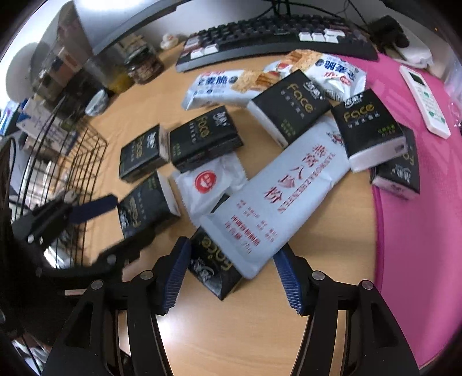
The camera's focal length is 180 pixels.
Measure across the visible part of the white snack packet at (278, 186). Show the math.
Actual size ≈ 4.3 cm
Endpoints: (263, 168), (306, 220)
Apparent size = √((306 − 263)² + (220 − 168)²) = 67 px
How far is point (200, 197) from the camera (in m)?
0.15
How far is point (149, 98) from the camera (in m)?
0.23
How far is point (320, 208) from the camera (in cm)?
11.9
